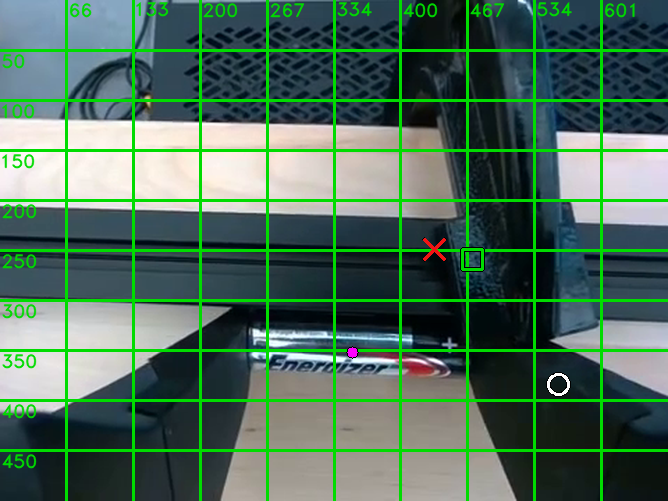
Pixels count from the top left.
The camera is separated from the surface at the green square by 79 millimetres.
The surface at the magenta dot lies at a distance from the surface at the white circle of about 35 millimetres.
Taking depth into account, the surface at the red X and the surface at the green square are 7 millimetres apart.
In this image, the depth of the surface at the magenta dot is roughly 85 millimetres.
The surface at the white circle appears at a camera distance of 72 millimetres.
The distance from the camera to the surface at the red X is 81 millimetres.
